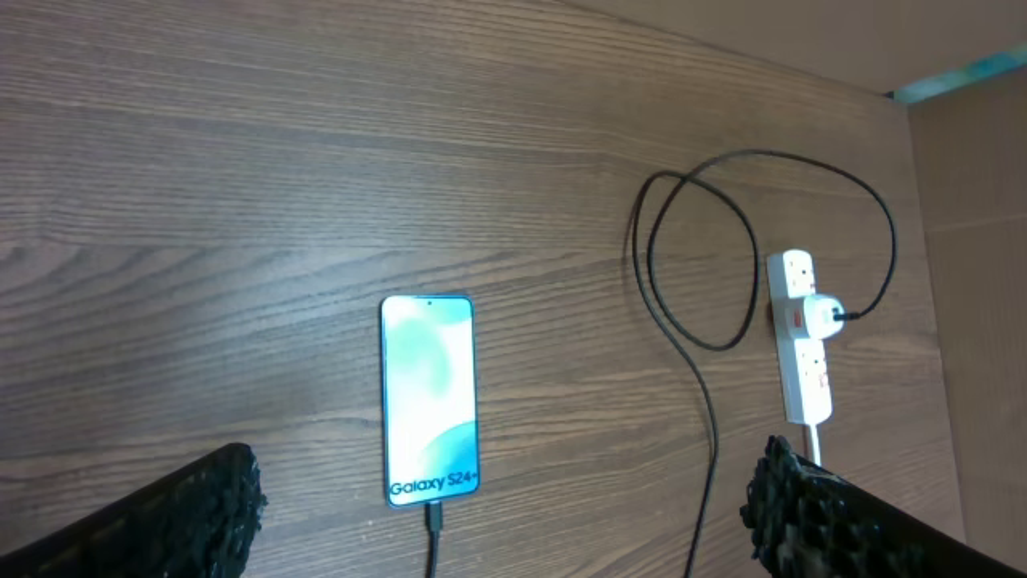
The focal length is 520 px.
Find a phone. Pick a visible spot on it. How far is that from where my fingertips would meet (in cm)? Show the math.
Where the fingertips would meet: pixel (509, 474), depth: about 9.5 cm
Phone: pixel (429, 382), depth: about 40.8 cm
Ahead = object depth - fingertip depth = 40.8 - 9.5 = 31.3 cm
Right of the fingertips: about -6.6 cm
Down from the fingertips: about 3.9 cm
Total distance = sqrt(ahead^2 + right^2 + down^2) = sqrt(31.3^2 + (-6.6)^2 + 3.9^2) = 32.2 cm
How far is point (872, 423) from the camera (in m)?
0.716
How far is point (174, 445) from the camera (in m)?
0.332
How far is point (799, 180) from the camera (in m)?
0.690
